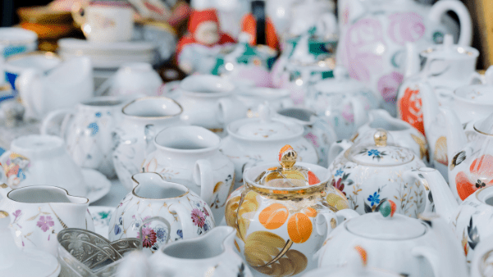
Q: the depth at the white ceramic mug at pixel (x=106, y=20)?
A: Looks like 172.6 centimeters.
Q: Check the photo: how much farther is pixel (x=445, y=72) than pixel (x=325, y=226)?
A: I'd say 34.5 centimeters.
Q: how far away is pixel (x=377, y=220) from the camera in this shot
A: Estimated at 94.8 centimeters.
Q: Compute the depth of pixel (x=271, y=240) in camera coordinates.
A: 103.3 centimeters.
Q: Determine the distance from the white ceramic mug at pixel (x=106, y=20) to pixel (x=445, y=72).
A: My estimate is 67.0 centimeters.
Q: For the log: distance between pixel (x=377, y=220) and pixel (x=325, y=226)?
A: Just about 10.0 centimeters.
